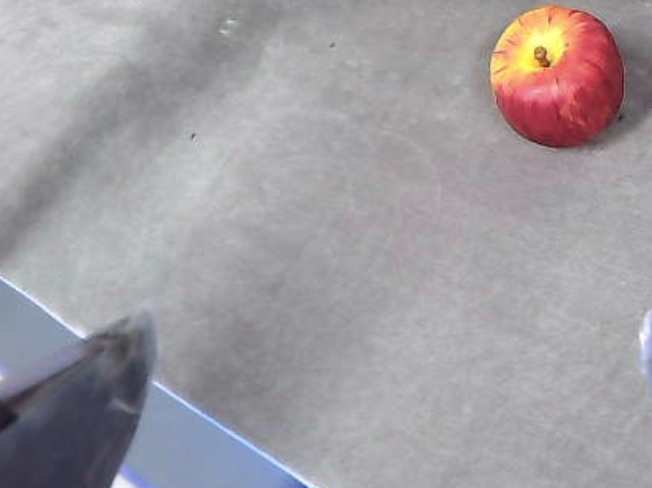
Q: the camera and the point at (464, 226) more than 8.3 inches apart? Return a boolean.
A: true
Q: What's the camera's distance to the point at (57, 98)? Reply in plain English.
A: Close to 24.3 inches.
Q: How far apart, point to point, are the point at (464, 226) and the point at (223, 276)? Reply in plain English.
A: That's roughly 6.2 inches.
Q: Can you tell how far the point at (569, 76) is from the camera? Reply in plain English.
A: Somewhere near 13.3 inches.
Q: Which is the more distant of the point at (77, 129) and the point at (223, 276)? Reply in plain English.
A: The point at (77, 129) is further.
